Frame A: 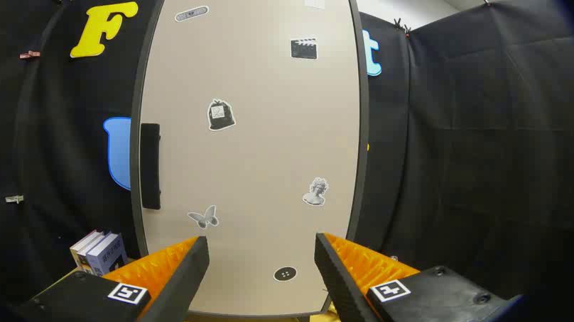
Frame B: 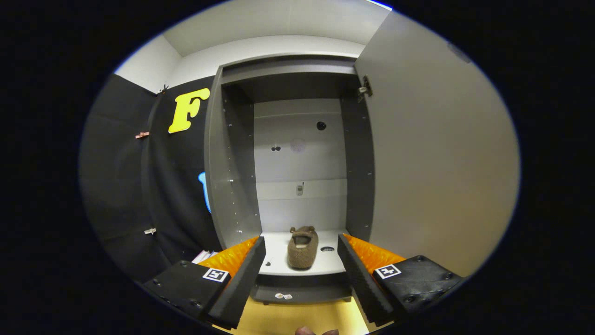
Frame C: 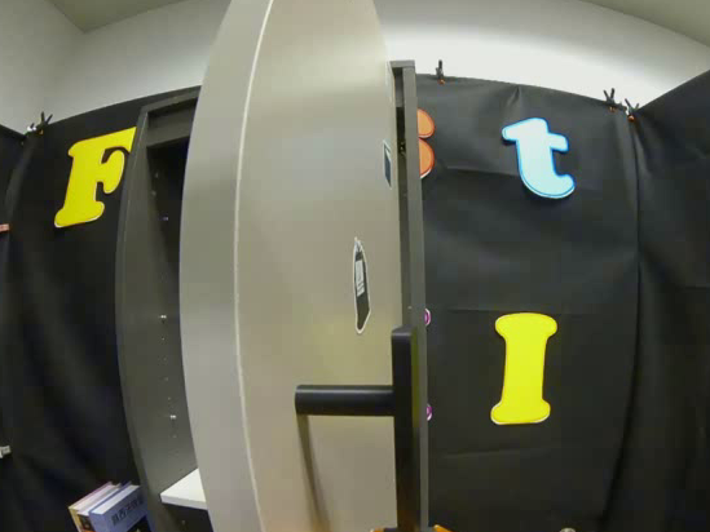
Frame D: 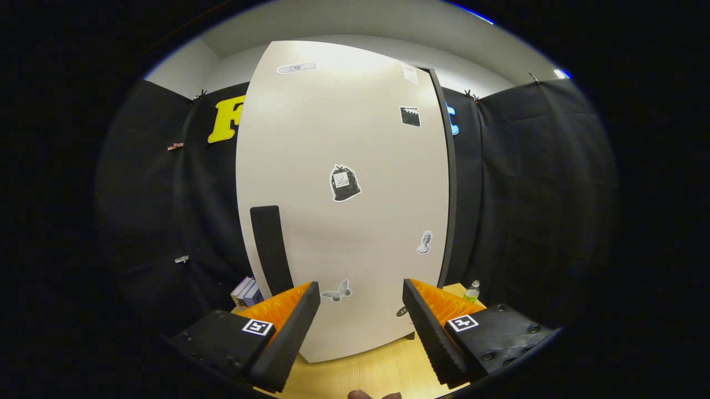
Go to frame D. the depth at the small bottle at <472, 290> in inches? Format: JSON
{"estimate_in": 18.9}
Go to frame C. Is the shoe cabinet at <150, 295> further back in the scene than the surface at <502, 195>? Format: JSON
{"estimate": false}
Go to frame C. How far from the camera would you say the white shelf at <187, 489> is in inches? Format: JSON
{"estimate_in": 18.6}
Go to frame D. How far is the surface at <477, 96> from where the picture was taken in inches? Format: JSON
{"estimate_in": 31.9}
